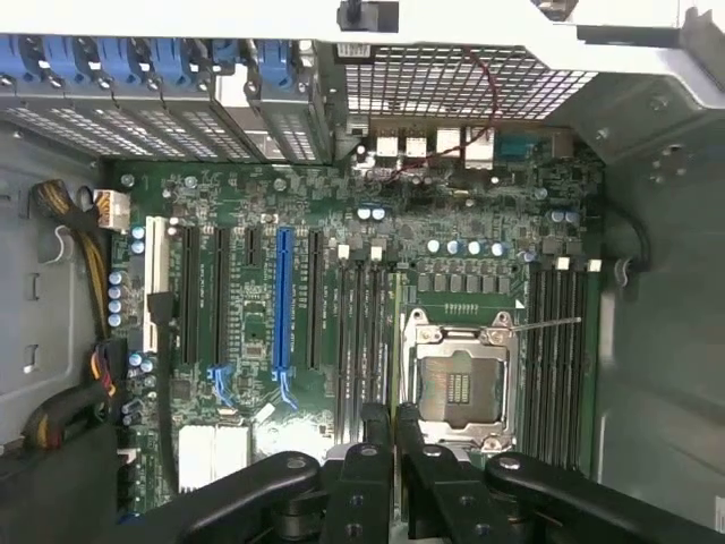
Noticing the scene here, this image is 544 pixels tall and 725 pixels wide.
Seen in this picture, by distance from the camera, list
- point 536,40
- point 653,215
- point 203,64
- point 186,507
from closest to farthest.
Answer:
point 186,507 → point 536,40 → point 203,64 → point 653,215

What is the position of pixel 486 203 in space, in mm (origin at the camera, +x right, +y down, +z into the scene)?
(82, -49, 292)

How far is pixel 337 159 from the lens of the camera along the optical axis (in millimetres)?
292

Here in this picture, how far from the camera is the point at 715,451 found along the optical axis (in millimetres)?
196

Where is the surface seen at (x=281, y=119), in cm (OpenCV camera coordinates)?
(-3.7, -7.3, 20.4)

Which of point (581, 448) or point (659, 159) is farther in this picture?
point (581, 448)

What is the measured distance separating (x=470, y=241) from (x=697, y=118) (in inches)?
5.52

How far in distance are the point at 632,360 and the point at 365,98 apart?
0.705ft

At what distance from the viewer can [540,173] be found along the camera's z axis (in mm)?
291

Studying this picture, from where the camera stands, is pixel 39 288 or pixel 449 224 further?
pixel 449 224

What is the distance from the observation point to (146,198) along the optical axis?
29.2 cm

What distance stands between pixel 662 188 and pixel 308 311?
0.698 feet

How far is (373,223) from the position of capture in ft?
0.957

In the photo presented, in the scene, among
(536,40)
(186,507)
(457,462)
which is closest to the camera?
(186,507)

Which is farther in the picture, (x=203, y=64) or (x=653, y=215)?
(x=653, y=215)

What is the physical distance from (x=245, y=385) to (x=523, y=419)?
0.185 m

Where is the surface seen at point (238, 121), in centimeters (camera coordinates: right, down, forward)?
(-5.8, -7.4, 21.0)

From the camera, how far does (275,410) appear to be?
293 millimetres

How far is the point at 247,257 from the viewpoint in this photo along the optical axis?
0.288m

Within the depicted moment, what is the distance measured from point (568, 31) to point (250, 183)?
0.658ft

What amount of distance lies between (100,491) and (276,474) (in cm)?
22.5

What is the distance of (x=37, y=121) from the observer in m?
0.213

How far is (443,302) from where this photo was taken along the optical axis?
0.292 metres
